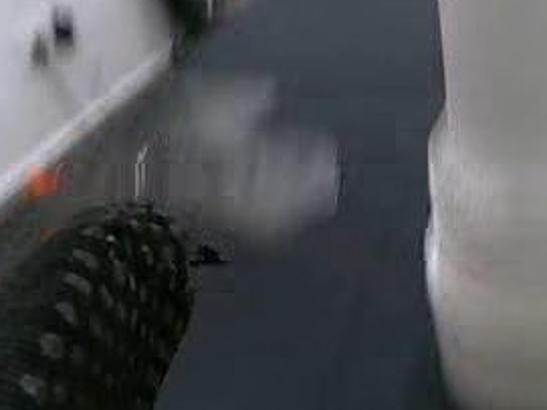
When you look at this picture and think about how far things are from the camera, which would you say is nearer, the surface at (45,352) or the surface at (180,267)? the surface at (45,352)
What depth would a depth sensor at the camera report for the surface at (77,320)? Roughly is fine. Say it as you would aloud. eight centimetres
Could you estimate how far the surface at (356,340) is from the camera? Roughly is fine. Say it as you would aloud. twenty-one centimetres
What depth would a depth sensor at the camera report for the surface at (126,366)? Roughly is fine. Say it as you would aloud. eight centimetres
